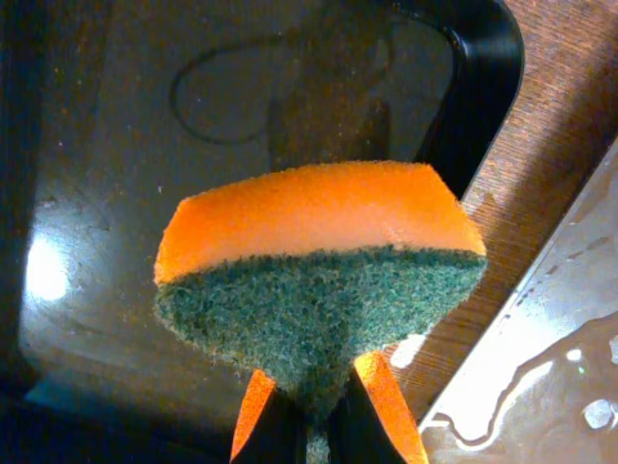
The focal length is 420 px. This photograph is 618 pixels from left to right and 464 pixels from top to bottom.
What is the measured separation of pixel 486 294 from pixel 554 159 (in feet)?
0.231

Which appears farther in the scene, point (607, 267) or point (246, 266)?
point (607, 267)

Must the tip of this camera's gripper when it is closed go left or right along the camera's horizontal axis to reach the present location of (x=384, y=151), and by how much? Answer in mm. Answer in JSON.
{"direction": "right", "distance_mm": 30}

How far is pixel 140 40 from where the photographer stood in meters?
0.164

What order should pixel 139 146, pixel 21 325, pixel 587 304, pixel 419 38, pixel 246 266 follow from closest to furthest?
pixel 246 266, pixel 419 38, pixel 139 146, pixel 587 304, pixel 21 325

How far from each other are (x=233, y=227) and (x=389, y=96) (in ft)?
0.407

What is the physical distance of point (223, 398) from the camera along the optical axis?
9.37 inches

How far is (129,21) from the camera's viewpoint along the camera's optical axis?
6.35 inches

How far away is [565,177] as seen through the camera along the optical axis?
178mm

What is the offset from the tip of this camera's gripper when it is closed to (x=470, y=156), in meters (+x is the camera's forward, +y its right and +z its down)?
(0.047, 0.053, -0.060)

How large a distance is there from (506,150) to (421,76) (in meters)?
0.049

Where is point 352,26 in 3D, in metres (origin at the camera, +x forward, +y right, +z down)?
(0.158, 0.016, -0.078)

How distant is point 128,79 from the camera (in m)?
0.170

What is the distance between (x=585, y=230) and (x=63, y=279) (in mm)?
250

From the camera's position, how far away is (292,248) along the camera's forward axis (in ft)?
0.203

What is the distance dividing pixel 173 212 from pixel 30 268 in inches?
3.20

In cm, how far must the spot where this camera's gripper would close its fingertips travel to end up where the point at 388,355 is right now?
13.6

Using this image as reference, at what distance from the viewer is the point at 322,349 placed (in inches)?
2.88

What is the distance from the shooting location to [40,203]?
0.194m

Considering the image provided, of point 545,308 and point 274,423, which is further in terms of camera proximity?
point 545,308

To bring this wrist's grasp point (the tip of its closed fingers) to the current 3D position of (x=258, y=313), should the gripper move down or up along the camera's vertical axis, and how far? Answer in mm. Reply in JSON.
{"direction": "up", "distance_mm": 21}

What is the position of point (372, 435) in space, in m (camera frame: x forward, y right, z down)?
(0.061, 0.010, 0.030)

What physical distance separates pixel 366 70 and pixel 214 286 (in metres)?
0.129

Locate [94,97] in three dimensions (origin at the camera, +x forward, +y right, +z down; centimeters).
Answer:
(17.4, -8.8, -5.5)

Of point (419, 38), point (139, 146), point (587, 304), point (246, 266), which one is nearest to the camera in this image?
point (246, 266)

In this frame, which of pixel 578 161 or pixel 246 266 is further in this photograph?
pixel 578 161

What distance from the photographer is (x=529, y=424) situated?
23.5 centimetres
